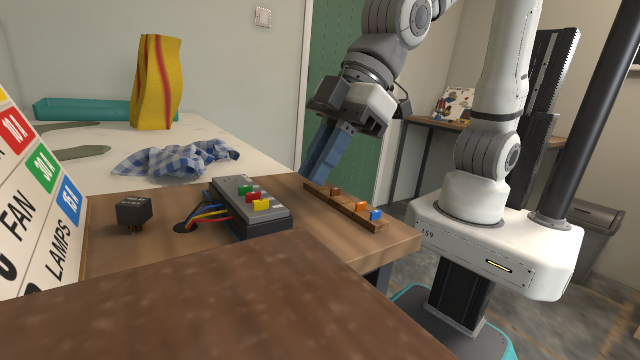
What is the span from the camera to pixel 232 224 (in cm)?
34.5

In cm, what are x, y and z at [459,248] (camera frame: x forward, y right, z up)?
(62.6, 31.4, -15.4)

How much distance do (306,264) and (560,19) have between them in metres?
2.582

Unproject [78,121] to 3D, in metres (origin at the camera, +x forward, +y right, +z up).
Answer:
(0.921, -0.801, 0.194)

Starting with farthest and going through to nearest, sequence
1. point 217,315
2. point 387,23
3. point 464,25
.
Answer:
point 464,25 > point 387,23 > point 217,315

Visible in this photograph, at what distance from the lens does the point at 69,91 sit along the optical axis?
3.640 ft

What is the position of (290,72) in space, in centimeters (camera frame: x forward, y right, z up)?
(162.9, -17.3, 63.1)

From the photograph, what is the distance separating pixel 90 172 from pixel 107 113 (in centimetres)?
59.5

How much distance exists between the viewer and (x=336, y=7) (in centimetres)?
166.7

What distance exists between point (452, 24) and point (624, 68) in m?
2.135

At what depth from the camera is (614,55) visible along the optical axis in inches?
22.04

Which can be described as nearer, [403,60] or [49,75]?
[403,60]

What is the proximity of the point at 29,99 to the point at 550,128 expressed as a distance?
1.737 metres

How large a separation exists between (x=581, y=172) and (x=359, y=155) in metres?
1.598

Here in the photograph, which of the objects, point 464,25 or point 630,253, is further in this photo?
point 464,25

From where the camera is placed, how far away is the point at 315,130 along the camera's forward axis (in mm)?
1870

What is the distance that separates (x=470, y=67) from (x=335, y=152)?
8.291 feet

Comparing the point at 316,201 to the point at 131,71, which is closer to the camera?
the point at 316,201

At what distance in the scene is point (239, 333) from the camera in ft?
0.391

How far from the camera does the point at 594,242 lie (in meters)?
1.592

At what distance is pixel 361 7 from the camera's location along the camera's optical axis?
1.768m

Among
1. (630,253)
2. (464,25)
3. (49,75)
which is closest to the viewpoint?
(49,75)

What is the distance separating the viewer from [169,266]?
0.155m
